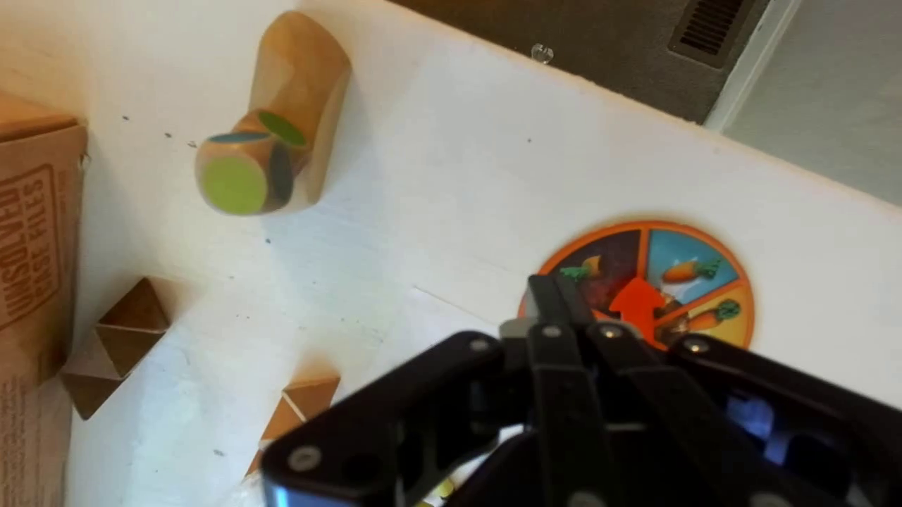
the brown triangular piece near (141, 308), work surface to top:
1.9cm
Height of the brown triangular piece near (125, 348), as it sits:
1.9cm
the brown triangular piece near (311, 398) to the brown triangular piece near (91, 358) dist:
8.9cm
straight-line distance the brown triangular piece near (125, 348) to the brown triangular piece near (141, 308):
1.8cm
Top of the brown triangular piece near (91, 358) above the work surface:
2.1cm
